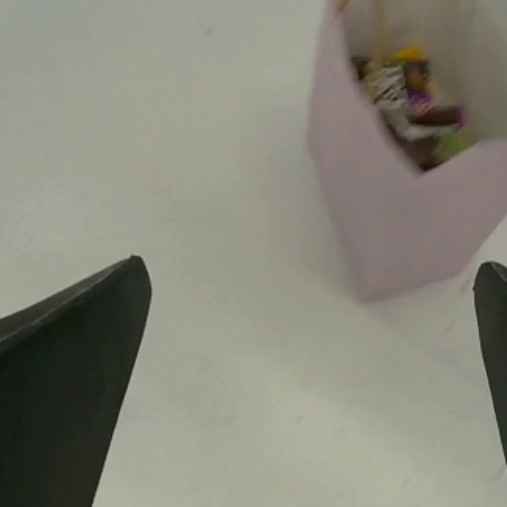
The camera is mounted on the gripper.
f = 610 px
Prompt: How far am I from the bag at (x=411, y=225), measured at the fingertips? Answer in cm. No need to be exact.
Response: Roughly 19 centimetres.

